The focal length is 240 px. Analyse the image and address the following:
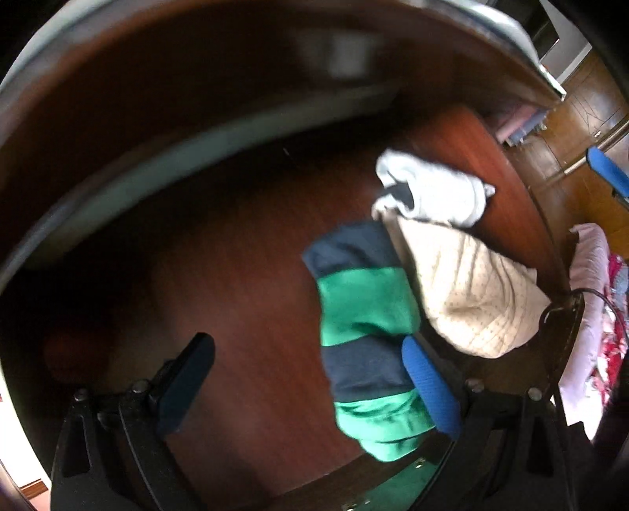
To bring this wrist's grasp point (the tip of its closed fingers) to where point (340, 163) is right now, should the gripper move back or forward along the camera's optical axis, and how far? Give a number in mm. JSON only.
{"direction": "forward", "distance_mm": 48}

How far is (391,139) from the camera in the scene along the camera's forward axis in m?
0.19

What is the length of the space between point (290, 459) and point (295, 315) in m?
0.10

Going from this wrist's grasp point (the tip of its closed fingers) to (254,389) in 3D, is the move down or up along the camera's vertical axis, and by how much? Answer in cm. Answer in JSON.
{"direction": "down", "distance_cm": 4.2}

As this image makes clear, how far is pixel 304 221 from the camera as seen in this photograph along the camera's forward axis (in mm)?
164

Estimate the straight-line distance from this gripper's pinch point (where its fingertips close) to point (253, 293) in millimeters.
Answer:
43

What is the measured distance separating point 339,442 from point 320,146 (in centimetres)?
22.7

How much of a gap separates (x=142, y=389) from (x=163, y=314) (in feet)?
0.28

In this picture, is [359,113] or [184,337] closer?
[184,337]

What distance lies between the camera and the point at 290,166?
0.17 metres

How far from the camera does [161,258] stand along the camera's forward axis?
144 mm

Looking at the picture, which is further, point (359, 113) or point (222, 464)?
point (359, 113)

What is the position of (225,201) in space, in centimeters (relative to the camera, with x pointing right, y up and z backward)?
(-5.9, 4.8, -15.8)

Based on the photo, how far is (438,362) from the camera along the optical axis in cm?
8.2

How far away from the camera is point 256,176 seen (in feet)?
0.54

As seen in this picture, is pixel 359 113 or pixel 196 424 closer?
pixel 196 424

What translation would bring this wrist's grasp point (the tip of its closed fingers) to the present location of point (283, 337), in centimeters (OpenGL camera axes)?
(-1.5, -0.8, -1.5)

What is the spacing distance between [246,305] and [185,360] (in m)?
0.07

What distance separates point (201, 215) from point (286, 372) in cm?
12.0

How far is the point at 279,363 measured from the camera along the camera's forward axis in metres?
0.14

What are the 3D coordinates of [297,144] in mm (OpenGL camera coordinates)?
(-9, 101, -176)

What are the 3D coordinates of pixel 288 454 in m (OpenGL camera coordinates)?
(-0.014, -0.128, -0.129)

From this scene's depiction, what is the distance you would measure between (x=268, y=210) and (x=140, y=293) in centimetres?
10.9

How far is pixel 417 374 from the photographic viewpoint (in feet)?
0.30

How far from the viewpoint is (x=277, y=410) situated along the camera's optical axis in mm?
135
